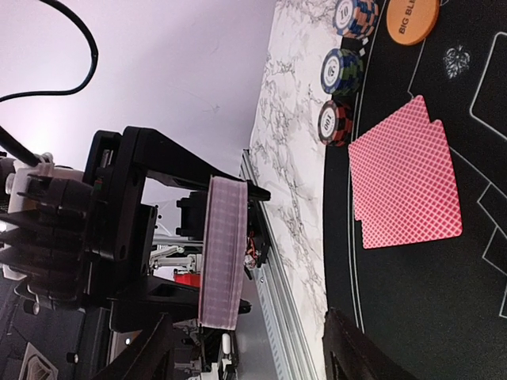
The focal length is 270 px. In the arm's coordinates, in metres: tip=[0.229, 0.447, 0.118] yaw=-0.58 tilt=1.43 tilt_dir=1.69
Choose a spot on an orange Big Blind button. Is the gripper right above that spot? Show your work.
Orange Big Blind button: pixel (410, 17)
Spot straight below the gripper: (435, 298)
Error right in the picture ~ 0.054 m, after correcting for the viewing angle (in raw pixels, the point is left of the landing spot)
Error up in the picture ~ 0.158 m
Picture right, in the arm's axes = (cos(yaw), sin(yaw)) = (cos(-0.58), sin(-0.58)) = (0.836, -0.548)
Picture up, in the arm's axes = (-sin(yaw), cos(yaw)) = (0.548, 0.836)
Move = error right * picture right + error up * picture up = 0.054 * (0.836, -0.548) + 0.158 * (0.548, 0.836) = (0.132, 0.102) m
New position = tip + move = (0.229, 0.447) + (0.132, 0.102) = (0.361, 0.549) m
Distance to move = sqrt(0.132**2 + 0.102**2) = 0.167 m
Lined up (within 0.02 m)? 0.167 >= 0.02, so no
